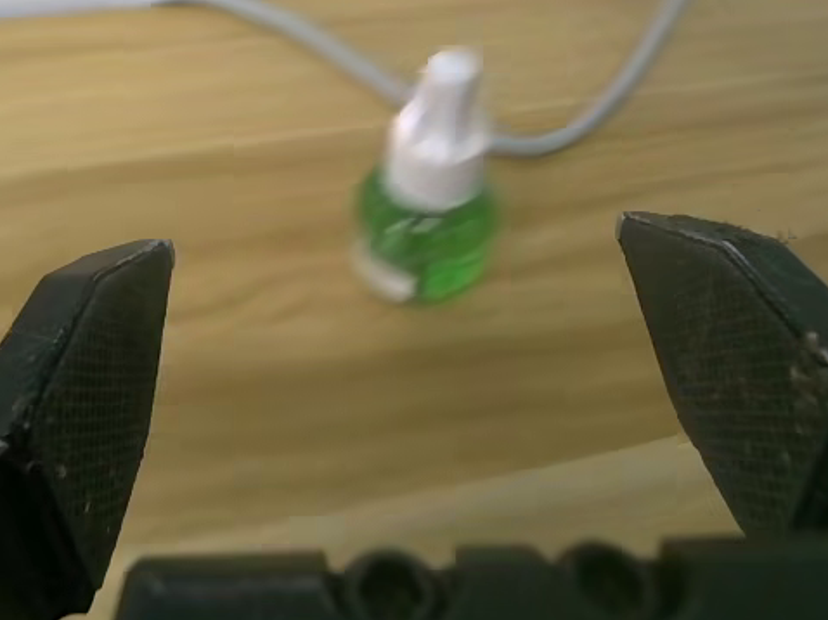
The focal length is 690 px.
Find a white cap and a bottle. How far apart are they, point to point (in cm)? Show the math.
White cap: pixel (439, 141), depth ≈ 16.8 cm
Bottle: pixel (426, 215), depth ≈ 17.9 cm
Offset in the image plane ≈ 1.8 cm
Depth offset = 17.9 - 16.8 = 1.1 cm
Distance = √(offset in the image plane² + depth offset²) = √(1.8² + 1.1²) = 2.1 cm
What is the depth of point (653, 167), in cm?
26.2
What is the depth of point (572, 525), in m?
0.163
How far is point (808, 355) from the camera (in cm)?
6.4
